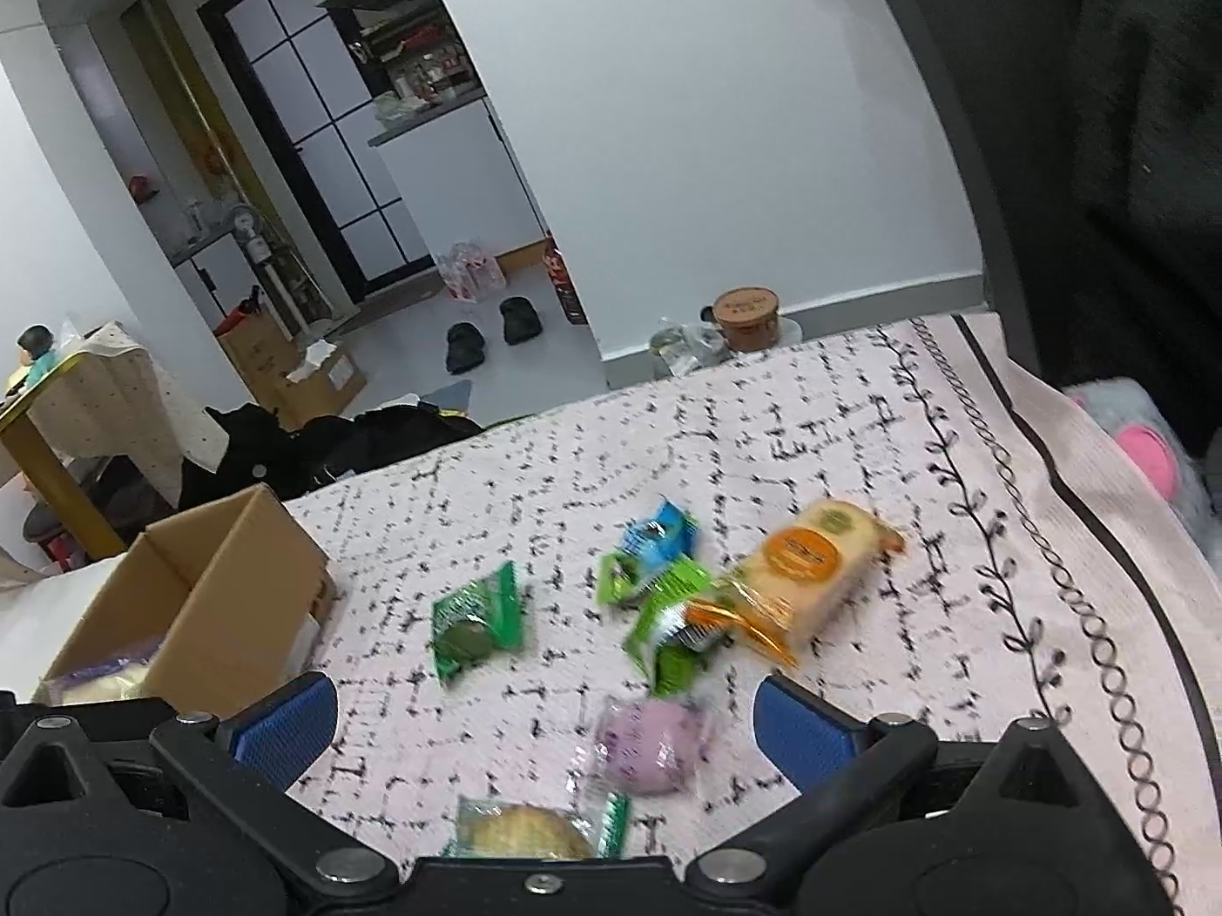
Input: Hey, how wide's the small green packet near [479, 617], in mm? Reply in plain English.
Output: The small green packet near [479, 617] measures 51 millimetres across.
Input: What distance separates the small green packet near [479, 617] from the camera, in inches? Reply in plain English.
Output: In this image, the depth of the small green packet near [479, 617] is roughly 12.9 inches.
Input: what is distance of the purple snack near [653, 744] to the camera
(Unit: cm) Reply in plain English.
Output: Seen from the camera, the purple snack near [653, 744] lies at a depth of 24.3 centimetres.
